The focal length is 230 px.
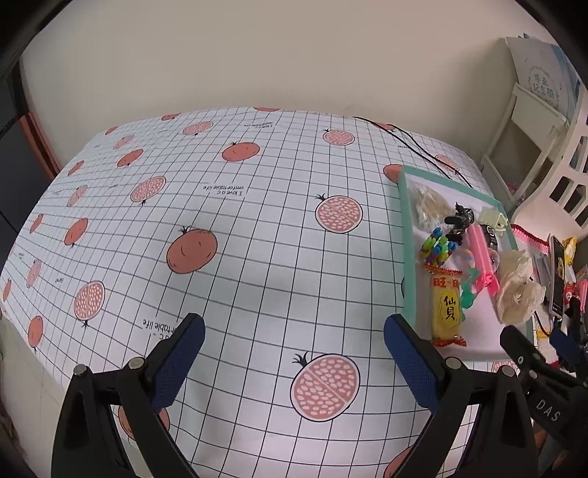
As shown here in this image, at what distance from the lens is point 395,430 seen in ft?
0.499

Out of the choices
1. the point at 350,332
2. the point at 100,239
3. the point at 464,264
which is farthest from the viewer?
the point at 100,239

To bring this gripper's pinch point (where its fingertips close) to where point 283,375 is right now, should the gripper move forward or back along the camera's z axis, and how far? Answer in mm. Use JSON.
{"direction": "forward", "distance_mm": 56}

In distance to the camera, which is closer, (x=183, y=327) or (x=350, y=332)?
(x=183, y=327)

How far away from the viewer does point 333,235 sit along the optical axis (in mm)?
273

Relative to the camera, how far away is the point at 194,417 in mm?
158

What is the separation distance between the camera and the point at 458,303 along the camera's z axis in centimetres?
19.1

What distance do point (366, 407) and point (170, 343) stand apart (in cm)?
18.5

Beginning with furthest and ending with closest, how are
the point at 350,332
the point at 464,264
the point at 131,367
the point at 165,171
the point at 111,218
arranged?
1. the point at 165,171
2. the point at 111,218
3. the point at 464,264
4. the point at 350,332
5. the point at 131,367

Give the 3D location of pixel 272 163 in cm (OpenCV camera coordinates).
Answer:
(-3.4, -14.6, 34.8)

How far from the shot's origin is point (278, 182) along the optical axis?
323 millimetres

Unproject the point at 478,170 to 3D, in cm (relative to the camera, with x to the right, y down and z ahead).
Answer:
(46.7, -20.7, 39.6)

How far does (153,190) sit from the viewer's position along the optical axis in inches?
12.56

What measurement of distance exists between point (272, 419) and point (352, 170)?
1.174 ft

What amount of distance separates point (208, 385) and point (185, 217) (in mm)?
216

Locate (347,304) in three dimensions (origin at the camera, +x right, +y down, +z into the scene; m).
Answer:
(0.057, 0.053, 0.226)

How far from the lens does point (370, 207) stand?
11.84 inches

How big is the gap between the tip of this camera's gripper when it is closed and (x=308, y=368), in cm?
9.6

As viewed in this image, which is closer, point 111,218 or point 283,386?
point 283,386

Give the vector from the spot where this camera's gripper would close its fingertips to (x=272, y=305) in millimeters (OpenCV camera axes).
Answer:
(-21, 18, 94)

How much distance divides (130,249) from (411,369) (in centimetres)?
33.4

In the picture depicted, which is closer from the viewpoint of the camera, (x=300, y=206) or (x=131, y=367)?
(x=131, y=367)

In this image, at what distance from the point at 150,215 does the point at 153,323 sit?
17.0 centimetres

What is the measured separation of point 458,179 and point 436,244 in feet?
0.869

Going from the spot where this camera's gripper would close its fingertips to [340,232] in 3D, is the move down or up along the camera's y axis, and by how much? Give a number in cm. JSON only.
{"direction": "up", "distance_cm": 6.0}

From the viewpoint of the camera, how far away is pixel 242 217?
0.938 ft

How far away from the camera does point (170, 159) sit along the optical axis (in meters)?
0.365
